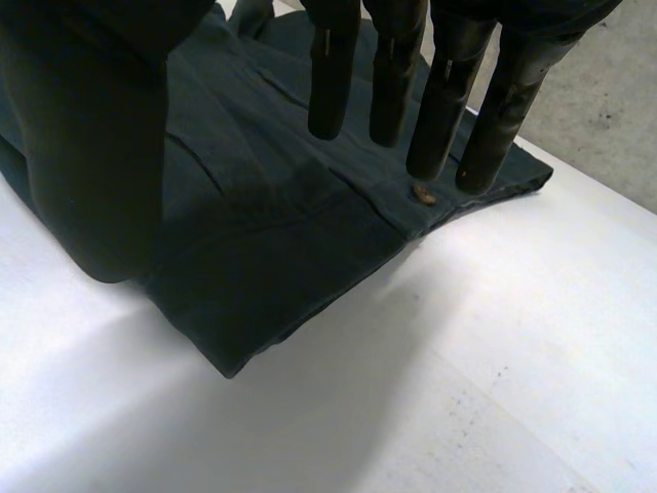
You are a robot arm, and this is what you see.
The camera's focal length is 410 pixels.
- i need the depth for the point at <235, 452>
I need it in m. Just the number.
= 0.12
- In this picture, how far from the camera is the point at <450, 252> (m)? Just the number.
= 0.25
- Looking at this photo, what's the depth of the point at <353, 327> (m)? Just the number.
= 0.17
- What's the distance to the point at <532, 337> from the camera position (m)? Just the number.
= 0.21
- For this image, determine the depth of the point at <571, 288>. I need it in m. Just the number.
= 0.26
